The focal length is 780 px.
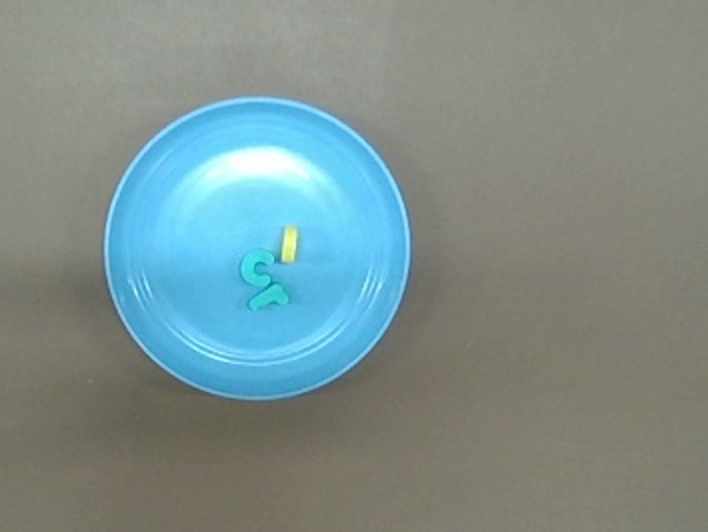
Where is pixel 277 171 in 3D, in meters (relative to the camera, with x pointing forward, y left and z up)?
(0.509, 0.051, 0.063)

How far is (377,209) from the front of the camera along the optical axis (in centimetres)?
51.6

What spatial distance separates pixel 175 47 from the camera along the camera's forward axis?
1.602 feet

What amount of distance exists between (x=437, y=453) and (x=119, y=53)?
1.152 ft

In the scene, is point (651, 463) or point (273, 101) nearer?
point (273, 101)

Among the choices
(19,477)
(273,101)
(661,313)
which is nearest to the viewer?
(273,101)

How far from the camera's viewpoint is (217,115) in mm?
486

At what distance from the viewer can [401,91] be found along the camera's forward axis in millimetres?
518

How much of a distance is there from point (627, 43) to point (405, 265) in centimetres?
20.9

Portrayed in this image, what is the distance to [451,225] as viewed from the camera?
1.766 ft

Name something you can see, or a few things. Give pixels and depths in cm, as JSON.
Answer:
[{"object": "blue plate", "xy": [207, 311], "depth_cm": 51.5}]

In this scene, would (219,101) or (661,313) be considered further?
(661,313)

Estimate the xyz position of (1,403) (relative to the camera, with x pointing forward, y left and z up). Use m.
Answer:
(0.508, 0.242, -0.095)

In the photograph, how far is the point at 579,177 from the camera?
0.55 meters

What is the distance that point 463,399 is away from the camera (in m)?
0.56

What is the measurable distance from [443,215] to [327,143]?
94 mm

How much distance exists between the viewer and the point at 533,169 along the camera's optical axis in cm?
54.1

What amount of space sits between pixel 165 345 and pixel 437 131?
230 mm
